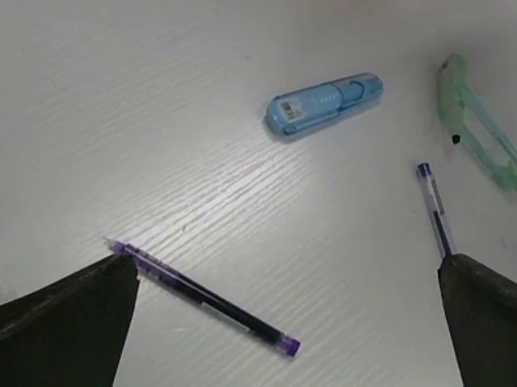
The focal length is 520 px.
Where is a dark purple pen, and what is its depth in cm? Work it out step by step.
Location: (150, 265)
Edges: (105, 240), (297, 352)
Apparent size = sqrt((297 - 105)^2 + (352 - 240)^2) = 222 px
Actual size: about 12.2 cm
Depth = focal length * actual size / apparent size = 520 * 12.2 / 222 = 28.6 cm
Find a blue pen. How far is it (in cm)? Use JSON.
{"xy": [429, 186], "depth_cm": 34.5}
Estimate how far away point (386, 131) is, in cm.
35.7
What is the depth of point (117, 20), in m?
0.337
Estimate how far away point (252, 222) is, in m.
0.307
